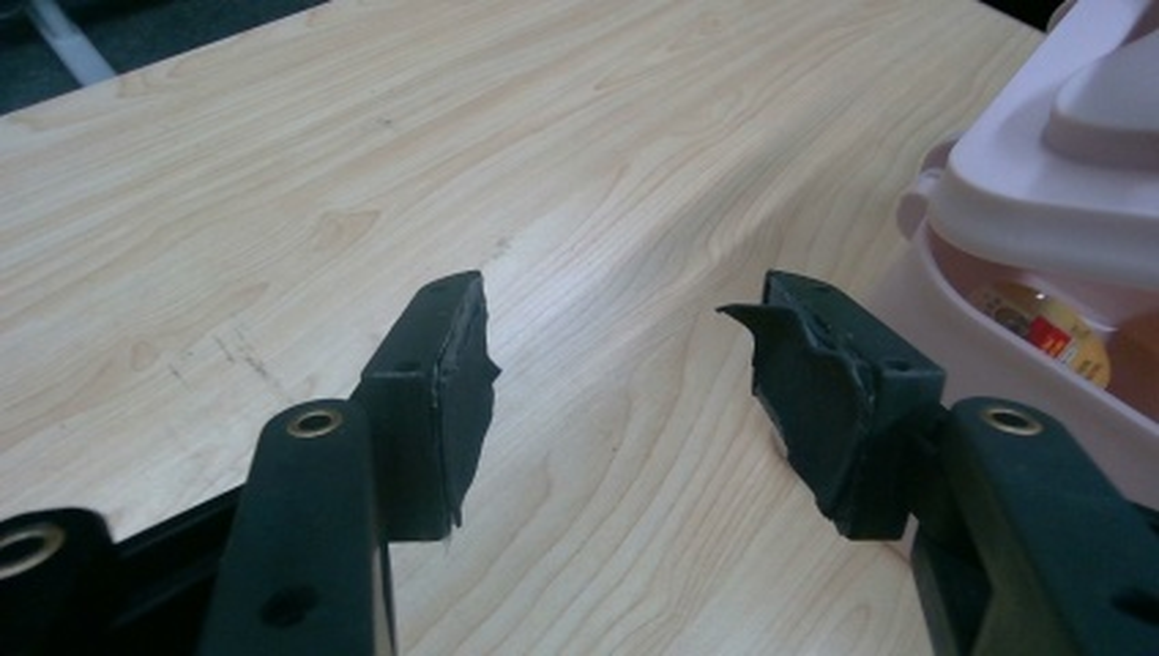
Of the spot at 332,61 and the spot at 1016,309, the spot at 1016,309 is higher.
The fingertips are 145 millimetres off the table.
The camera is 243 millimetres above the table.
